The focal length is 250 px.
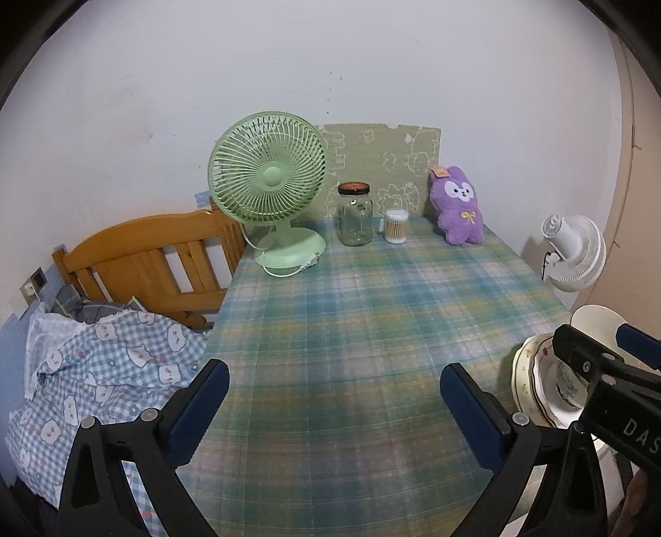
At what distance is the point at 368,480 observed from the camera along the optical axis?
0.21 meters

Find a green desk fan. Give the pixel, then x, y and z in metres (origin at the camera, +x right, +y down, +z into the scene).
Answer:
(269, 182), at (-0.104, -0.171, 0.378)

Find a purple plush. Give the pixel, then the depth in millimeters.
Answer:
(457, 203), 552 millimeters

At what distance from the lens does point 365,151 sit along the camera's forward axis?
1.894ft

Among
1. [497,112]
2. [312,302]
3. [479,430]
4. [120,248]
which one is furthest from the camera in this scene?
[120,248]

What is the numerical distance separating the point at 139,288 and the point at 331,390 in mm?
835

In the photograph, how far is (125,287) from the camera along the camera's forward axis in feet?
2.38

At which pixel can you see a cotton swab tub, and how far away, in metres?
(397,225), 0.565 metres

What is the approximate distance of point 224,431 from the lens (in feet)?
0.84

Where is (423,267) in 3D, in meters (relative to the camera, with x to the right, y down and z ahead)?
(0.189, -0.042, 0.509)

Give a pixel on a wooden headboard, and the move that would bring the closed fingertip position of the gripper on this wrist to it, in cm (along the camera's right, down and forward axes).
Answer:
(145, 260), offset (-62.3, -12.4, 54.1)

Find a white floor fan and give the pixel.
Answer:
(574, 252)

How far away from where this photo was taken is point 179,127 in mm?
474

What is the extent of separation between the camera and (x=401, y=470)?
0.21 meters

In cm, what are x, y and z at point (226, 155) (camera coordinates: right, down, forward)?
(-17.3, -21.3, 34.4)

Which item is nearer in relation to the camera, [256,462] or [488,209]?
[256,462]

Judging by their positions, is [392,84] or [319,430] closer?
[319,430]

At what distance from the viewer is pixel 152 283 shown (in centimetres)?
73.0

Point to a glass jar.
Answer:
[354,215]

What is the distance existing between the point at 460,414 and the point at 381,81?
0.67 metres

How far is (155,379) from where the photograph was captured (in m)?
0.53

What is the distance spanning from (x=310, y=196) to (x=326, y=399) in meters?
0.35

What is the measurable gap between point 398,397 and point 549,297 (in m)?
0.42
